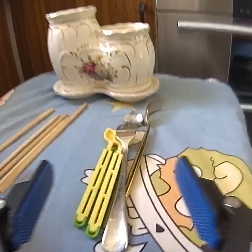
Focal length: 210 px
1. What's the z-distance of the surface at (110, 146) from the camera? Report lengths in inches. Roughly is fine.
9 in
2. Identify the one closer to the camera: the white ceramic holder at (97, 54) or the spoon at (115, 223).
The spoon
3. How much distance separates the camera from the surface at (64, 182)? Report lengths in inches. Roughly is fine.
8 in
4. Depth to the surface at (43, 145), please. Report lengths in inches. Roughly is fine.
10 in
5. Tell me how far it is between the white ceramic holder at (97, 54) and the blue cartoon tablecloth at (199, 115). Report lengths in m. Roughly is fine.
0.17 m
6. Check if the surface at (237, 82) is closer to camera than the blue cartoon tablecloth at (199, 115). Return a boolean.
False
